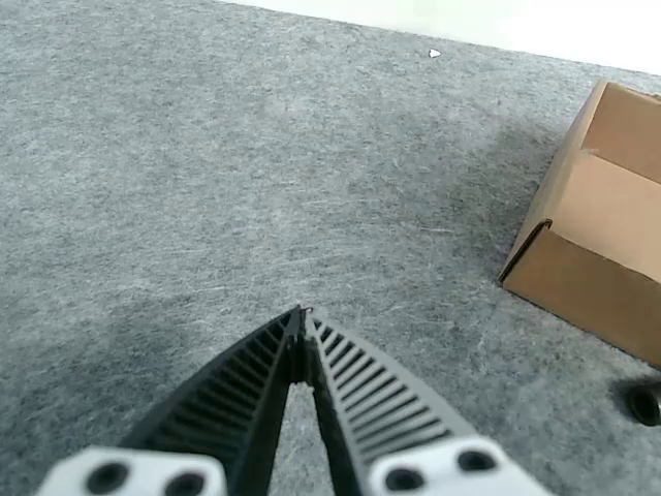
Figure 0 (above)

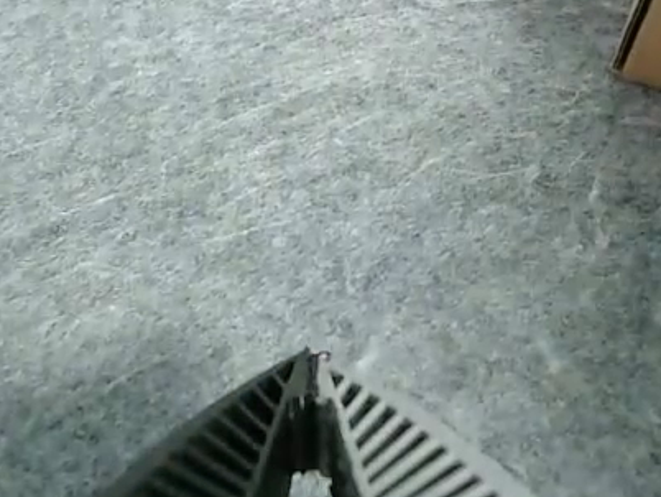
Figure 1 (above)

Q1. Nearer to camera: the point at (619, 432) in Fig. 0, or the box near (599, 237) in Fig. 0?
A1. point at (619, 432) in Fig. 0

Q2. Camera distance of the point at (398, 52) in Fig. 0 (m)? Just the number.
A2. 0.396

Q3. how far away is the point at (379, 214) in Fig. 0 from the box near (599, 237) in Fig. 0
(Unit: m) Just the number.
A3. 0.128

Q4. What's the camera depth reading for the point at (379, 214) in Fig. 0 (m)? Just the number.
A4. 0.269

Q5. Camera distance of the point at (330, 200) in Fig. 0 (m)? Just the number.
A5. 0.272

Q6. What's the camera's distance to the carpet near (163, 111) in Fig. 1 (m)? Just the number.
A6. 0.214

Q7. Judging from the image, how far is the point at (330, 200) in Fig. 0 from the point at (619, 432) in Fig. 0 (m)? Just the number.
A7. 0.179

